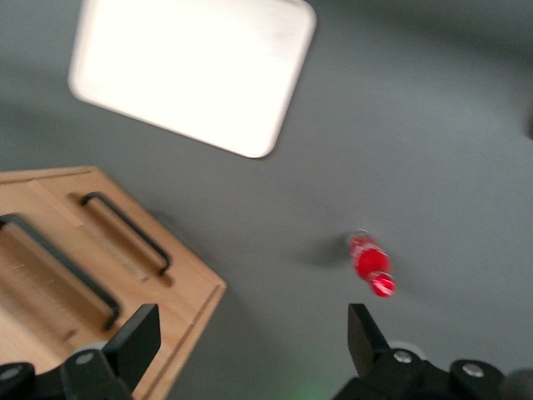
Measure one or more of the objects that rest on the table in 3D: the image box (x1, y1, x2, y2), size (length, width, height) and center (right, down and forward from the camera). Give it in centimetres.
1. red bottle: [348, 230, 396, 298]; [4.7, 3.9, 18.7]; [15.9, 8.9, 50.1] cm

